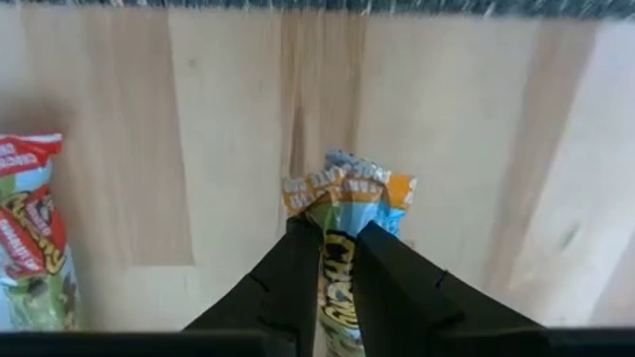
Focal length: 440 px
Query: Can you measure the spot at pixel x=16, y=226 to the spot at pixel x=68, y=251 in m? Number only.
Result: 0.028
Query: What depth does the camera see the loose bar at x=8, y=228 at in m? Number only.
Result: 0.129
Query: What's the 3D distance the spot at pixel x=86, y=15 to the loose bar at x=8, y=228 in m? Number only.
Result: 0.068
Query: Depth of the spot at pixel x=16, y=226 minus depth of the spot at pixel x=278, y=258 in m? Number only.
Result: 0.052
Query: What is the depth value of the spot at pixel x=27, y=247 in m? Number only.
Result: 0.136
Query: Which has the larger depth value, the spot at pixel x=86, y=15 or the spot at pixel x=501, y=163?
Result: spot at pixel x=501, y=163
Query: What's the straight distance from the spot at pixel x=278, y=258 over to the spot at pixel x=453, y=221 in m? Number only.
Result: 0.110
Query: distance camera the spot at pixel x=453, y=221
Answer in m. Number only.
Result: 0.173
